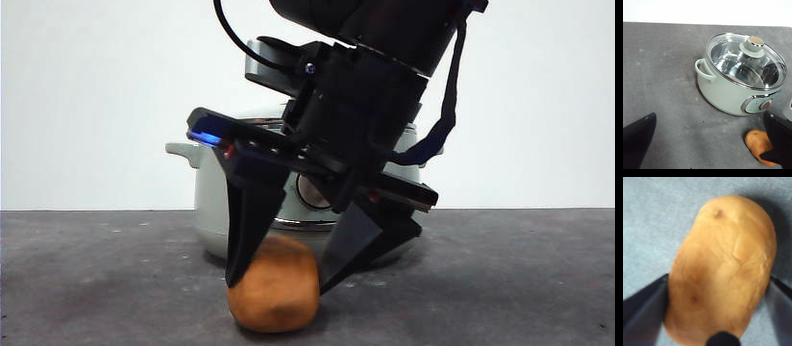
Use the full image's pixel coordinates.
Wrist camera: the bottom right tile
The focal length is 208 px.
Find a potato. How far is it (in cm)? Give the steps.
Pixel: (724, 272)
Opposite edges: (676, 255), (764, 292)
Size in the image = sqrt((764 - 676)^2 + (292 - 255)^2) = 95 px
True size ≈ 4.9 cm
Distance = focal length * true size / size in the image = 208 * 4.9 / 95 = 10.7 cm
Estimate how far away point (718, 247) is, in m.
0.10
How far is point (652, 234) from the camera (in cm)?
16.9
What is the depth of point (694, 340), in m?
0.10
